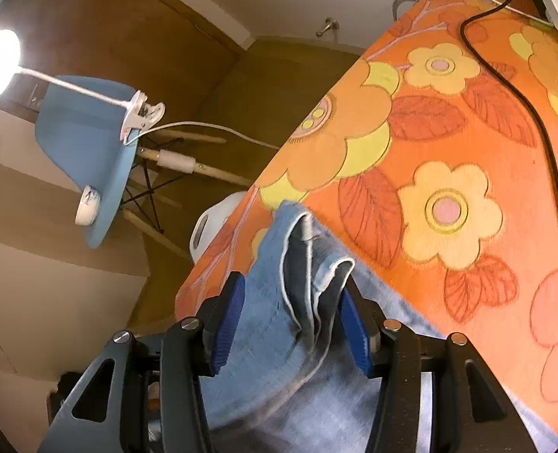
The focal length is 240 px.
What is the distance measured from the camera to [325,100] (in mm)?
193

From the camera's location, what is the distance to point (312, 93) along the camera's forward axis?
2.210 ft

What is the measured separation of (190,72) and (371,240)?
1281 millimetres

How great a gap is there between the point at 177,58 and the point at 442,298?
131.3 centimetres

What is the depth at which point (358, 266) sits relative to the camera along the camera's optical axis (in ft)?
0.435

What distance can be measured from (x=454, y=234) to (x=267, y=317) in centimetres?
12.0

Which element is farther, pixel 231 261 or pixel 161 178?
pixel 161 178

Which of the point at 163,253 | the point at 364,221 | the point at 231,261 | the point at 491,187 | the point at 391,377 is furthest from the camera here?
the point at 163,253

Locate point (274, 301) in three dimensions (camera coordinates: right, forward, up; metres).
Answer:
(-0.003, 0.140, -0.045)

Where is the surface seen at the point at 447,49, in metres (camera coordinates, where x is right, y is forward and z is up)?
(0.136, 0.116, 0.145)

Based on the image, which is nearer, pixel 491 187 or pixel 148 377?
pixel 148 377

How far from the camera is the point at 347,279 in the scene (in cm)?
10.8

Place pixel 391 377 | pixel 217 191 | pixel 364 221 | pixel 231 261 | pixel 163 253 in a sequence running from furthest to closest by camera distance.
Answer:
pixel 163 253 → pixel 217 191 → pixel 231 261 → pixel 364 221 → pixel 391 377

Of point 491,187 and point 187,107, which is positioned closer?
point 491,187

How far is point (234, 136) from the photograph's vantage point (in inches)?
34.88

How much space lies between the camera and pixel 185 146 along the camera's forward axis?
1.131 meters

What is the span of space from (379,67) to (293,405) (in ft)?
0.881

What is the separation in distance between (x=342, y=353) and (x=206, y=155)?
1012mm

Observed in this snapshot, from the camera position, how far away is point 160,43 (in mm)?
772

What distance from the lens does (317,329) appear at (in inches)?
4.76

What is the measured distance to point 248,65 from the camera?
0.989 m

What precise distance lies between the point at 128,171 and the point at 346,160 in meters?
0.464

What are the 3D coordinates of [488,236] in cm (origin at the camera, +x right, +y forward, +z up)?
(10.9, 8.9, -0.6)
